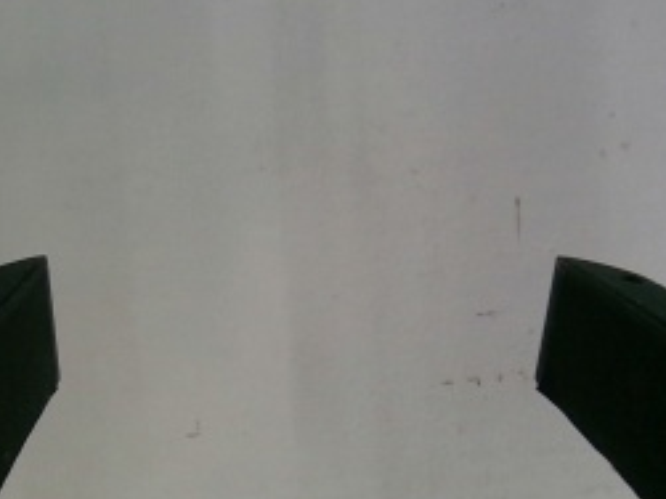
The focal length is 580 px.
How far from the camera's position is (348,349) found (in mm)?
236

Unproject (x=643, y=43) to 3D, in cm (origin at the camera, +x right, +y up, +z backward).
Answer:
(11.0, 7.4, -22.6)

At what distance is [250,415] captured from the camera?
0.238m

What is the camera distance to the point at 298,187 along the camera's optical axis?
8.89 inches

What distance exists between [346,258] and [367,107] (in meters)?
0.058

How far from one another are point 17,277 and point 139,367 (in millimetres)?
160

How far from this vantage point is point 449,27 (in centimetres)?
22.1

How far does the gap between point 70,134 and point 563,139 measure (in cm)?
18.9

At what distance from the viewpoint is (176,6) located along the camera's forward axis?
8.39 inches

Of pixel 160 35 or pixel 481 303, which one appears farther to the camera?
pixel 481 303

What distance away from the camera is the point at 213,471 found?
0.789ft

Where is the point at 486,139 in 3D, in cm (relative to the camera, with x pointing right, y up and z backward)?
(5.6, 4.1, -22.8)

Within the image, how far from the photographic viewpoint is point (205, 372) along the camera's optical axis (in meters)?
0.234

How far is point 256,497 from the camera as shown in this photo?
0.243 m

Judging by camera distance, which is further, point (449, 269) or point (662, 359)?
point (449, 269)

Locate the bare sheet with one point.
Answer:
(279,200)

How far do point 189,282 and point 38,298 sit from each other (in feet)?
0.473

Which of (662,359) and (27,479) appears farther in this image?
(27,479)
